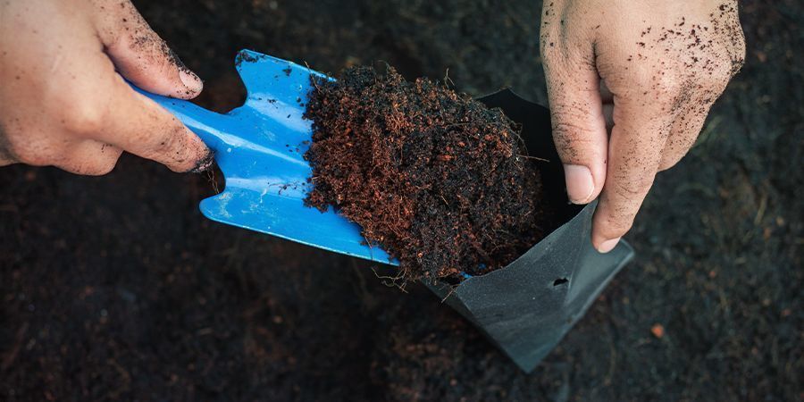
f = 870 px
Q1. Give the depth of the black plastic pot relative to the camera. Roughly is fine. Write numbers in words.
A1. Thirty-three centimetres

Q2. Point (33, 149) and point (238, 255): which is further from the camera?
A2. Point (238, 255)

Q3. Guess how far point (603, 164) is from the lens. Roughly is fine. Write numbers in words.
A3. Thirty-two centimetres

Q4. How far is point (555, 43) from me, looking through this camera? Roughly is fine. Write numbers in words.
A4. Thirty-two centimetres

